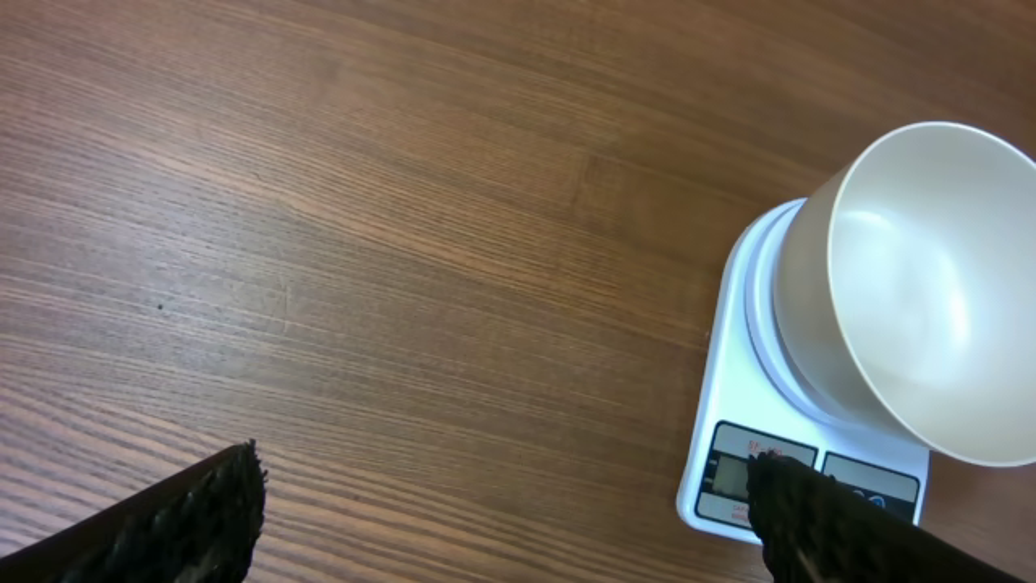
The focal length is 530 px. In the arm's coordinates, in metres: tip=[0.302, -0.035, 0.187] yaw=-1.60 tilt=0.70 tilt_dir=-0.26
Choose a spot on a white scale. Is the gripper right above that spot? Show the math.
White scale: pixel (737, 331)
Going straight down, the gripper lands at: (448, 433)
Error right in the image ≈ 0.164 m
Error up in the image ≈ 0.058 m
Image right, in the arm's axes = (cos(yaw), sin(yaw)) = (cos(-1.60), sin(-1.60)) = (-0.029, -1.000)
Image up, in the arm's axes = (-sin(yaw), cos(yaw)) = (1.000, -0.029)
Move = error right * image right + error up * image up = 0.164 * (-0.029, -1.000) + 0.058 * (1.000, -0.029) = (0.053, -0.166) m
Goal = tip + move = (0.302, -0.035) + (0.053, -0.166) = (0.355, -0.201) m
Length of the move = sqrt(0.053^2 + (-0.166)^2) = 0.174 m
Lined up (within 0.02 m)? 0.174 >= 0.02, so no
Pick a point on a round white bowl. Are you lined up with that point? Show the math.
Round white bowl: pixel (923, 292)
Going straight down, the gripper lands at: (448, 433)
Error right in the image ≈ 0.281 m
Error up in the image ≈ 0.083 m
Image right, in the arm's axes = (cos(yaw), sin(yaw)) = (cos(-1.60), sin(-1.60)) = (-0.029, -1.000)
Image up, in the arm's axes = (-sin(yaw), cos(yaw)) = (1.000, -0.029)
Move = error right * image right + error up * image up = 0.281 * (-0.029, -1.000) + 0.083 * (1.000, -0.029) = (0.075, -0.283) m
Goal = tip + move = (0.302, -0.035) + (0.075, -0.283) = (0.377, -0.318) m
Length of the move = sqrt(0.075^2 + (-0.283)^2) = 0.293 m
Lined up (within 0.02 m)? 0.293 >= 0.02, so no
